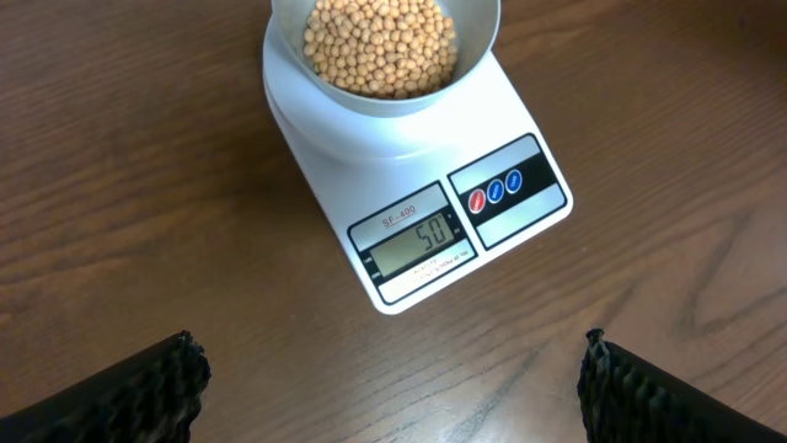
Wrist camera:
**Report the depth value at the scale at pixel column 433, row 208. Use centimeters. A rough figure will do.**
26 cm

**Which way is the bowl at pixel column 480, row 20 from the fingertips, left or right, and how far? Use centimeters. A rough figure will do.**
5 cm to the right

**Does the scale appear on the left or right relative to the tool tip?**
right

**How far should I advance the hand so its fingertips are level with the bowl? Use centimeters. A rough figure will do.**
18 cm

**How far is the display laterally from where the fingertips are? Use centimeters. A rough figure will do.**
2 cm to the right

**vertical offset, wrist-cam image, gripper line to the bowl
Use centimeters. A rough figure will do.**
8 cm up

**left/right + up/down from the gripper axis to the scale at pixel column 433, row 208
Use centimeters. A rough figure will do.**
2 cm to the right, 3 cm down

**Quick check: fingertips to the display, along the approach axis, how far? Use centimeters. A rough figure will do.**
15 cm

